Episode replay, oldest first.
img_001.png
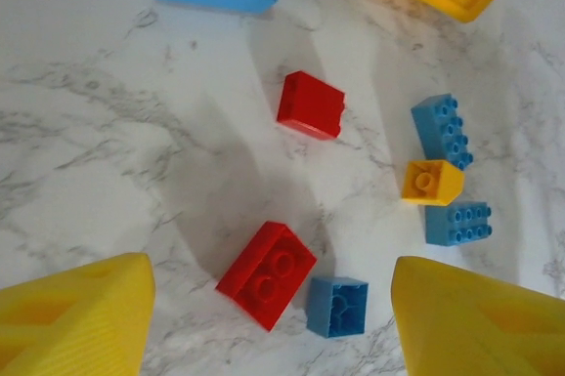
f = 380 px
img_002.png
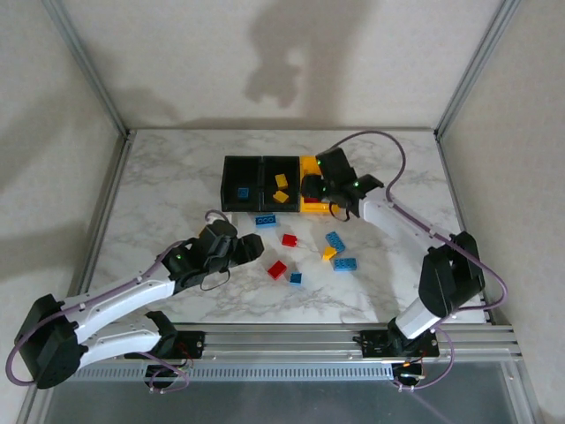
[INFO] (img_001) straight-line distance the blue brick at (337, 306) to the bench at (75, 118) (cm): 18.3
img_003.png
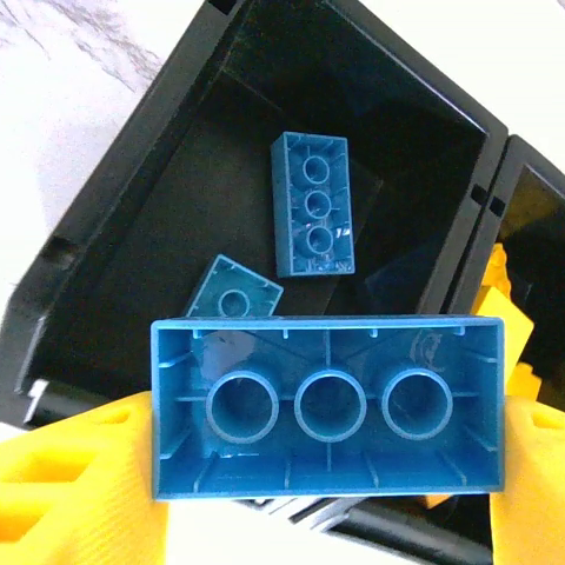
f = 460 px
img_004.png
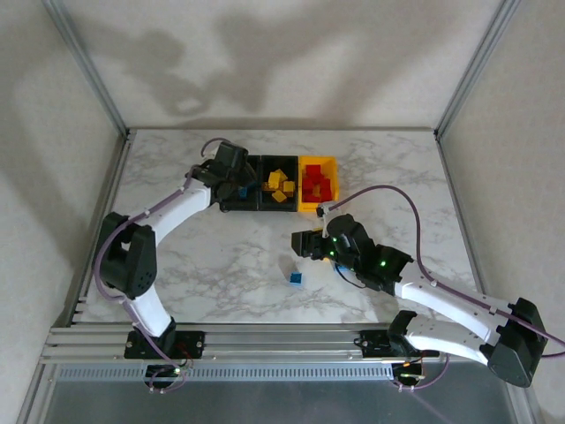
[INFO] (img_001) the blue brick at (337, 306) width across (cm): 3.8
